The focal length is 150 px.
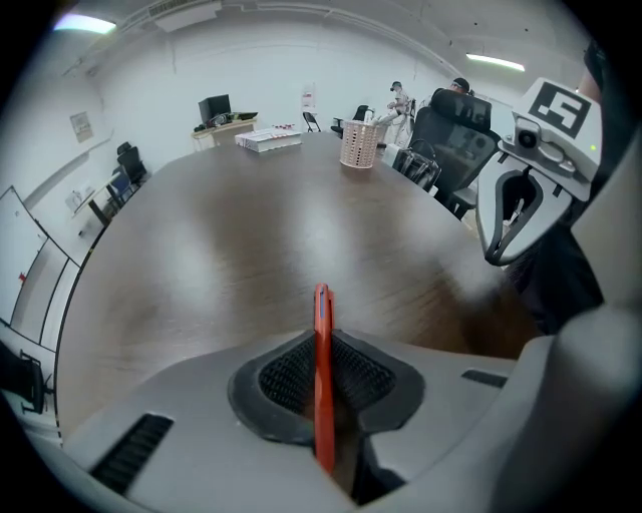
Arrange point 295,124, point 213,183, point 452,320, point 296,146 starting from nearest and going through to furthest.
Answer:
point 452,320
point 213,183
point 296,146
point 295,124

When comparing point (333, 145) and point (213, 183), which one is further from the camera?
point (333, 145)

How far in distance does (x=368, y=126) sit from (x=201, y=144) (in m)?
3.771

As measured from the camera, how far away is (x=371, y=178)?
0.291m

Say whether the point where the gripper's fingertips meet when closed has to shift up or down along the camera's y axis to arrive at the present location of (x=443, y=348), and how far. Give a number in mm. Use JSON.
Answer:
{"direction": "down", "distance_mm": 30}

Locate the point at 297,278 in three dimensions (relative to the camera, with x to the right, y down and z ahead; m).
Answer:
(-0.023, 0.022, 0.143)

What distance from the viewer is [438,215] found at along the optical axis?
22.8 centimetres

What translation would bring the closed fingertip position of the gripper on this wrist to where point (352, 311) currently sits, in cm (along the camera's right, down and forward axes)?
(1.9, -0.5, 1.5)

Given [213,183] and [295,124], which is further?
[295,124]

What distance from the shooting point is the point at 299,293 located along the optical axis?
133 millimetres

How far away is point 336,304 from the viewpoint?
0.423 ft

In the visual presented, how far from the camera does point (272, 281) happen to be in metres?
0.139

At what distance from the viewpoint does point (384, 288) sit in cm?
14.0

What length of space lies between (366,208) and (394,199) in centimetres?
7.2

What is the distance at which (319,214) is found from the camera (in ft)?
0.669

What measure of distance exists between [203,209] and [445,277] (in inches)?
14.29

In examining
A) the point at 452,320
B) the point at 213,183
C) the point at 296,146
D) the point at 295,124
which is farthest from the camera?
the point at 295,124

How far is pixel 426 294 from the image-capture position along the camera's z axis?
13.6 cm

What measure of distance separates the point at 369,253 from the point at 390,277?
3.5 centimetres

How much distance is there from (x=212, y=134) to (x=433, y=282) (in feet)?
12.856

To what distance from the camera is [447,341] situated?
105 mm

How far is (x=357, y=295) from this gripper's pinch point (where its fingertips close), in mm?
39

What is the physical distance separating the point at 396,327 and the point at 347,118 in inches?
166.27

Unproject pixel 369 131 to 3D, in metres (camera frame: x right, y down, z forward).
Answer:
(0.098, -0.256, 0.253)

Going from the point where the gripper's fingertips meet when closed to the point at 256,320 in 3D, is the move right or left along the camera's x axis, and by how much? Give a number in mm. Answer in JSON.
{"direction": "left", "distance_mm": 63}

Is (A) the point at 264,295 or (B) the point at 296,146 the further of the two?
(B) the point at 296,146

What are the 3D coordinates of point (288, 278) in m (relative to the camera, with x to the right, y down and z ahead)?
(-0.032, 0.022, 0.142)
